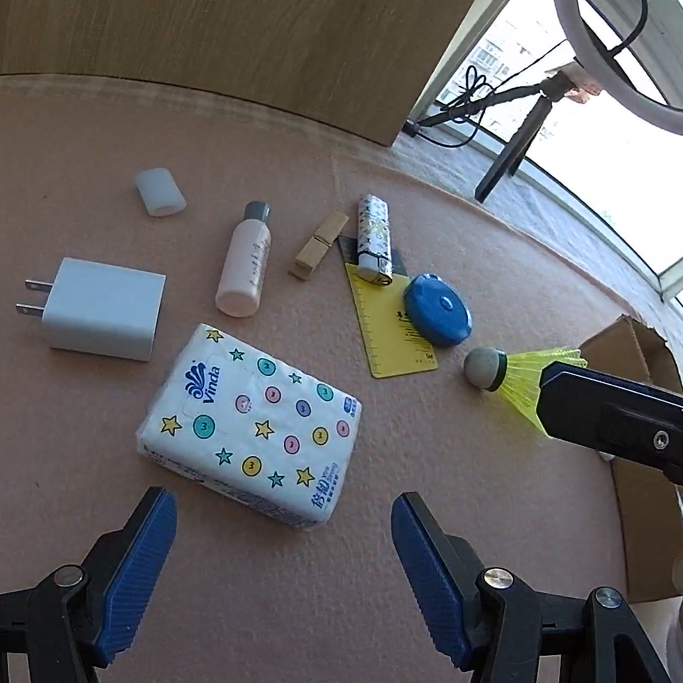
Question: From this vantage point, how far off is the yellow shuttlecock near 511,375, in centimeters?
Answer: 21.8cm.

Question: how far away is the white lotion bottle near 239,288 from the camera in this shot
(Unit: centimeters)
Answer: 17.7cm.

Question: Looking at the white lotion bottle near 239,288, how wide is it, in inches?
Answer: 0.8in.

